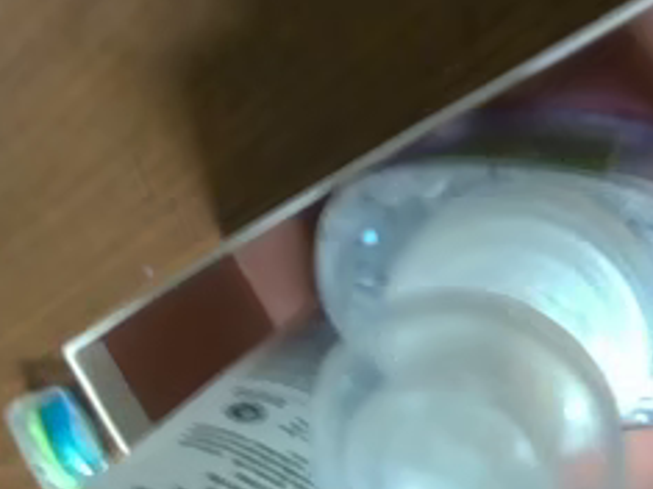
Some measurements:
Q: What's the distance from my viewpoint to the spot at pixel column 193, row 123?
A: about 28.1 cm
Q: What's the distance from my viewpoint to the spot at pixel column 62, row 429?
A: about 31.2 cm
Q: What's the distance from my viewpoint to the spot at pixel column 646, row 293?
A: about 14.4 cm
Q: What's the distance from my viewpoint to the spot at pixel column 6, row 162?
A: about 30.5 cm
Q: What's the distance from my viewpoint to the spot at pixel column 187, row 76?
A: about 27.7 cm
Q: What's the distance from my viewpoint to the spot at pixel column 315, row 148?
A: about 27.1 cm
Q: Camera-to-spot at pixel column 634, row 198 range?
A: about 14.8 cm
